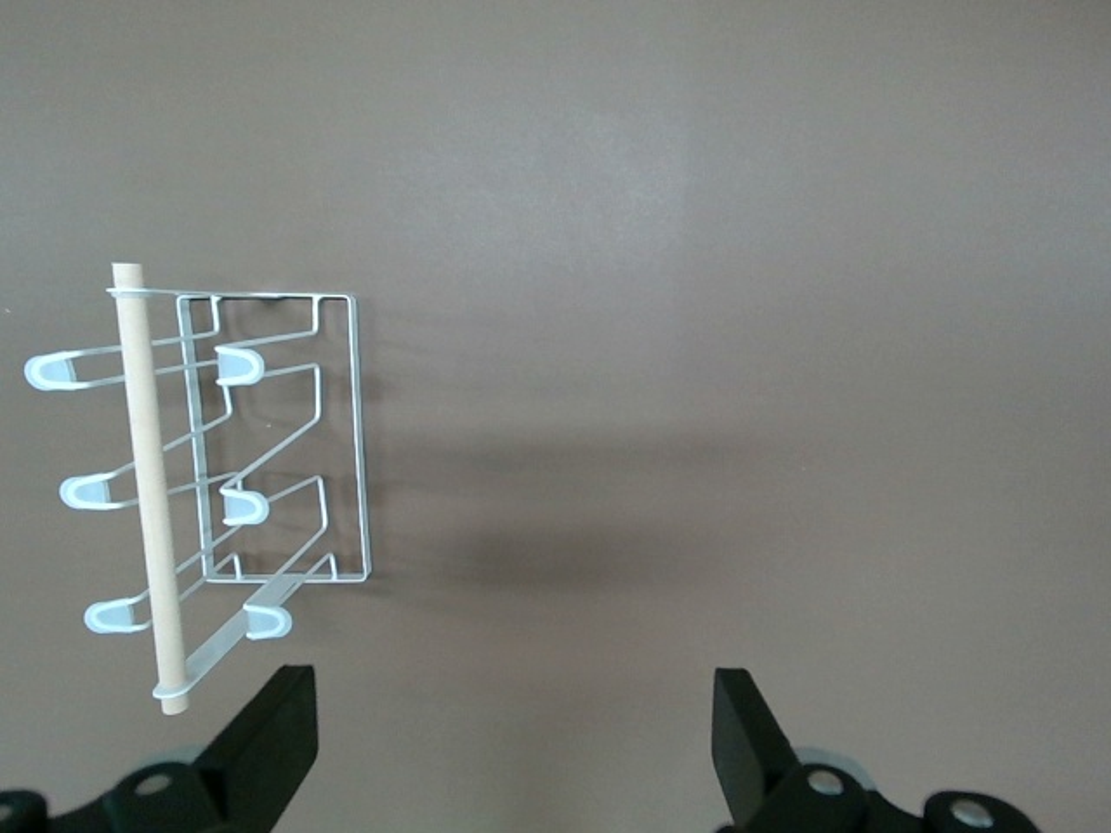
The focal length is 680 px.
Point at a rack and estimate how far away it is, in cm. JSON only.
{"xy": [309, 406], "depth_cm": 51.7}
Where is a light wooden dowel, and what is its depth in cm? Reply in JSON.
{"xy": [141, 386], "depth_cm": 34.2}
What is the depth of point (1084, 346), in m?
0.504
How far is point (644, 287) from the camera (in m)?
0.499
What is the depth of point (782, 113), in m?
0.476
